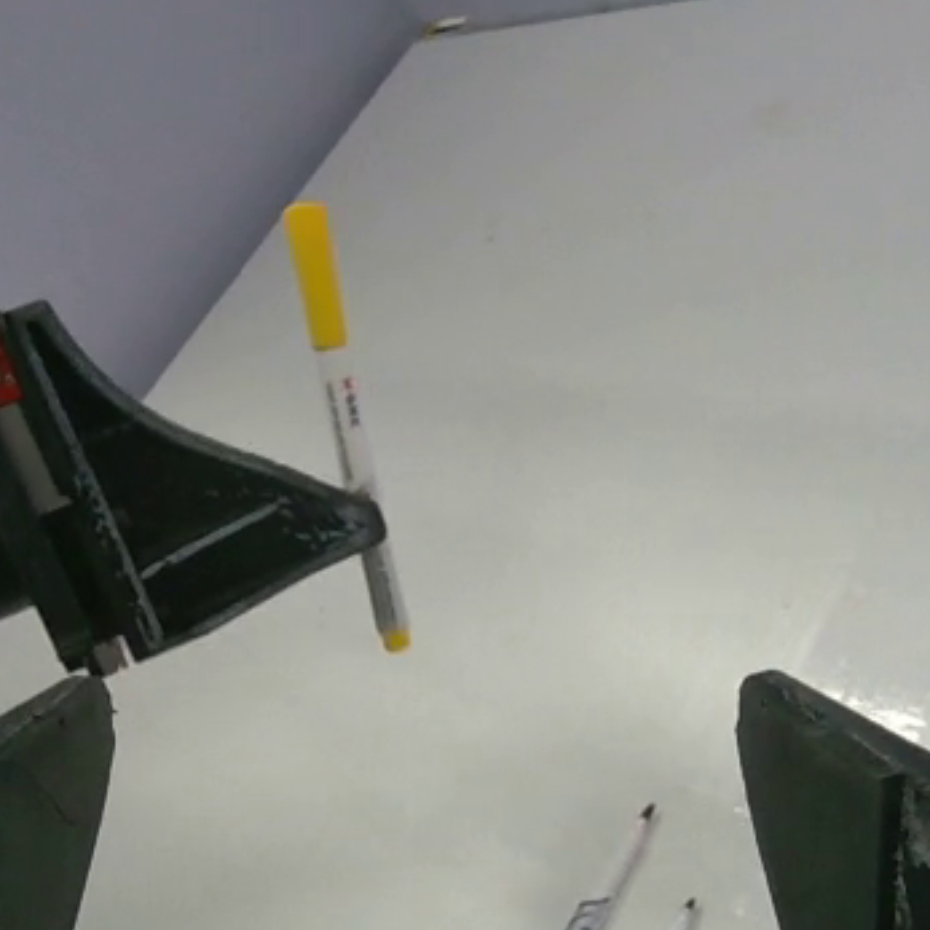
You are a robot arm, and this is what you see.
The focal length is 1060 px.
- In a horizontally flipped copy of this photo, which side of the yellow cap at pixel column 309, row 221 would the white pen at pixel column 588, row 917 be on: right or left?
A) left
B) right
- A
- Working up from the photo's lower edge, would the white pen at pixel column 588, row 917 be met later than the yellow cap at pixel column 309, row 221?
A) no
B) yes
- A
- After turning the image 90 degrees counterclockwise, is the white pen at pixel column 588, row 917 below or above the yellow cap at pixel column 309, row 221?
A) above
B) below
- A
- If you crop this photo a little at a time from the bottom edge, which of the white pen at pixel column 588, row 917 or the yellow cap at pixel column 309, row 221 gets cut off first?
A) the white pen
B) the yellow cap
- A
